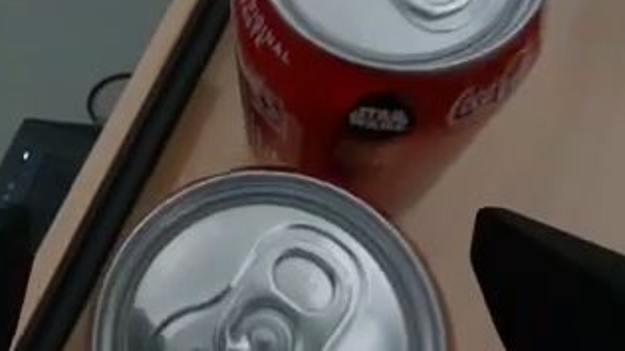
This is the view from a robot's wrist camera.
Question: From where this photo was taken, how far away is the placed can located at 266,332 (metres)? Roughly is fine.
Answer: 0.10 metres

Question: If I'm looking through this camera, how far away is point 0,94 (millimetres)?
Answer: 1222 millimetres

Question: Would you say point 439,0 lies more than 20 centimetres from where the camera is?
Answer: No

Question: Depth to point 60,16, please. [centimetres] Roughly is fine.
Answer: 128 centimetres

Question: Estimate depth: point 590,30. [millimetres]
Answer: 256 millimetres

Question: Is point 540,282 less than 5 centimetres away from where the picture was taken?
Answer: No

